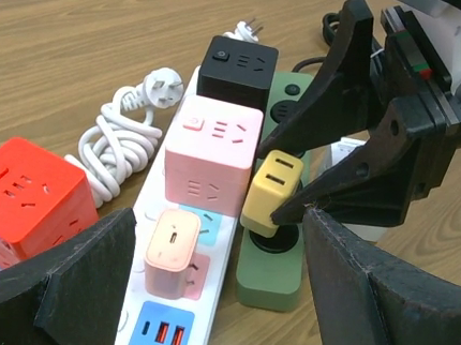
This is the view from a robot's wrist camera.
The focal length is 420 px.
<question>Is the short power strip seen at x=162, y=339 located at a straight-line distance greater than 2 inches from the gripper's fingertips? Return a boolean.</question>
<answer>True</answer>
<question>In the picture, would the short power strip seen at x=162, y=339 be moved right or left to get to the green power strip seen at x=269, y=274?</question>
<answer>Right.</answer>
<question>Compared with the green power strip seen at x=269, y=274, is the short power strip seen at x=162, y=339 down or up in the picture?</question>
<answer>Down.</answer>
